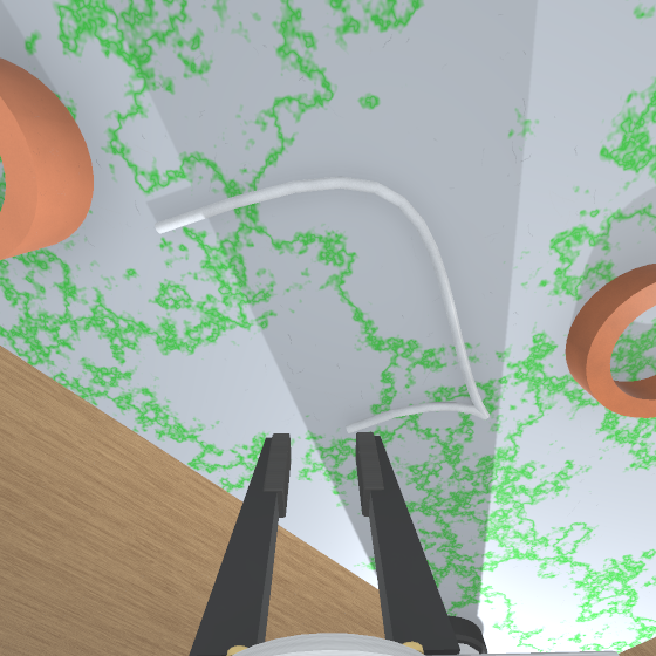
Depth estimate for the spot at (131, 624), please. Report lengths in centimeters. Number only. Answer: 145.7
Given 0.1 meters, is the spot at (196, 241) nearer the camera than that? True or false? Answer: false
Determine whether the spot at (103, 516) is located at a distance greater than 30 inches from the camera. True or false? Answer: true
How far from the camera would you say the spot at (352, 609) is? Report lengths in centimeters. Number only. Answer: 141.4
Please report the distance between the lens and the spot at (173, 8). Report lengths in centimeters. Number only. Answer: 19.4
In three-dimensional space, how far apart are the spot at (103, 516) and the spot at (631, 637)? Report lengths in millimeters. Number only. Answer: 1365
